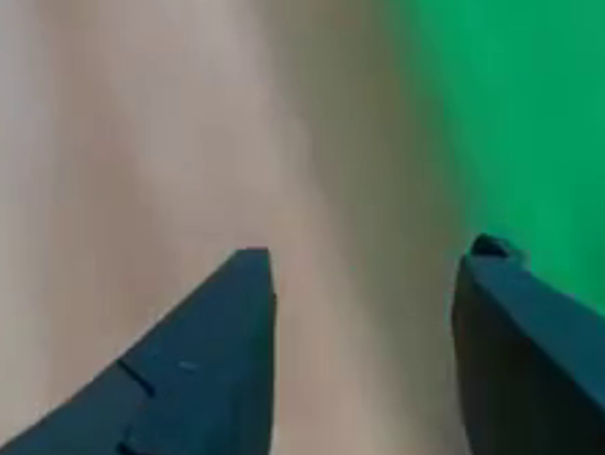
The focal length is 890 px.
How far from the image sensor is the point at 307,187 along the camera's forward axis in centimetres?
38.1

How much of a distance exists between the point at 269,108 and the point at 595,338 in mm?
310

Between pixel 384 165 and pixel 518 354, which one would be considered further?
pixel 384 165

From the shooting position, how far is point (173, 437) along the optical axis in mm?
63

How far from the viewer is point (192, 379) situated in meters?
0.072

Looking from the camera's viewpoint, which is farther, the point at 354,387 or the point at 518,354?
the point at 354,387

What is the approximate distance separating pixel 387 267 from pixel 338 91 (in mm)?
79

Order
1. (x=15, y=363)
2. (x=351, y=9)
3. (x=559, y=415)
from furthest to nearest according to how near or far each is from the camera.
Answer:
(x=351, y=9) → (x=15, y=363) → (x=559, y=415)

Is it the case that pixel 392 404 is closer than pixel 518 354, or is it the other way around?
pixel 518 354

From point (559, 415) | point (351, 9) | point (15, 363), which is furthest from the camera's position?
point (351, 9)

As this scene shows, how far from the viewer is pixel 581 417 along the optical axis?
7.3 centimetres

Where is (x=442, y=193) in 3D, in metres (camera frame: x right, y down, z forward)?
(0.061, -0.016, 0.389)

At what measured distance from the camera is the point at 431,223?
1.270ft

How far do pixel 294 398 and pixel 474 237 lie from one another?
103 mm

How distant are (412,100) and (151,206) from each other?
0.123 metres

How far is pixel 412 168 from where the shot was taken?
388mm

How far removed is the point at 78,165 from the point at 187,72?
0.061m

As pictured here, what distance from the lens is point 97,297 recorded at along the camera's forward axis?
36.3cm

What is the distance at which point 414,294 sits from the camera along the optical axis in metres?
0.383

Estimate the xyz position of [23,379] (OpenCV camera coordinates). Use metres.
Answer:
(-0.110, 0.059, 0.355)

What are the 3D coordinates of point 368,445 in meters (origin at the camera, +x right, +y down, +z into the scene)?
(0.026, 0.087, 0.373)

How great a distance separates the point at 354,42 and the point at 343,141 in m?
0.045

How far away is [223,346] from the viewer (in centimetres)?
7.9
